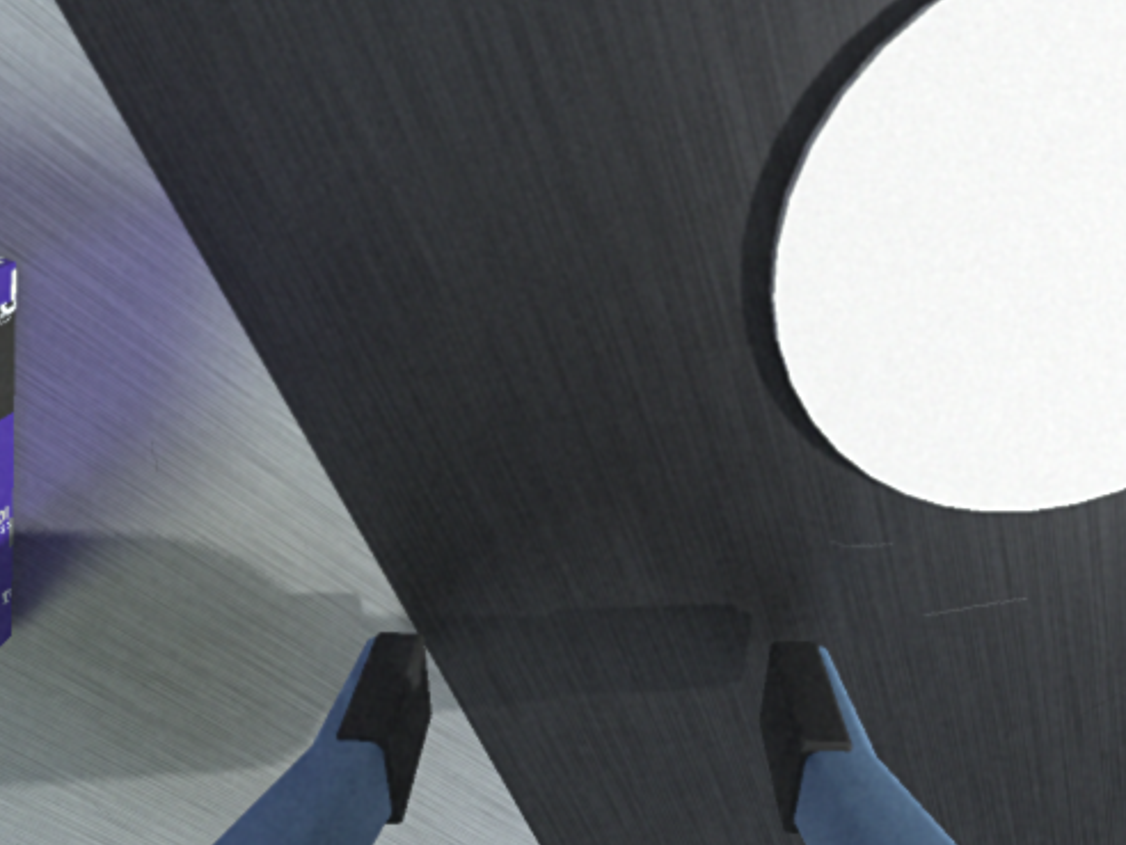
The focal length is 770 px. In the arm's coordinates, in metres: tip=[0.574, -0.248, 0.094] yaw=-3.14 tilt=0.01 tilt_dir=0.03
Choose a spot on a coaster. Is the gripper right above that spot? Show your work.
Coaster: pixel (1067, 220)
Going straight down, the gripper lands at: (598, 638)
Error right in the picture ≈ 0.066 m
Error up in the picture ≈ 0.084 m
Picture right, in the arm's axes = (cos(yaw), sin(yaw)) = (cos(-3.14), sin(-3.14)) = (-1.000, -0.002)
Picture up, in the arm's axes = (-sin(yaw), cos(yaw)) = (0.002, -1.000)
Move = error right * picture right + error up * picture up = 0.066 * (-1.000, -0.002) + 0.084 * (0.002, -1.000) = (-0.066, -0.084) m
New position = tip + move = (0.574, -0.248) + (-0.066, -0.084) = (0.508, -0.332) m
Distance to move = sqrt((-0.066)^2 + (-0.084)^2) = 0.107 m
Lined up (within 0.02 m)? 0.107 >= 0.02, so no
